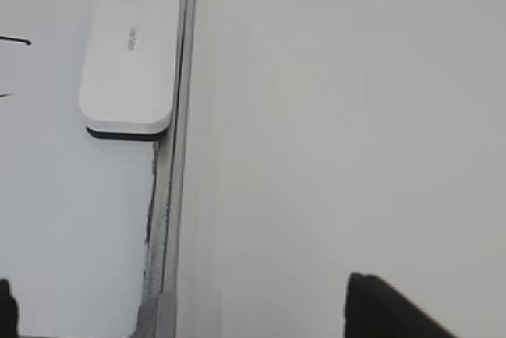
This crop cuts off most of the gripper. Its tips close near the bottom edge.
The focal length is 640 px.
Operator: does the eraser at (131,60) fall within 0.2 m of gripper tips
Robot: no
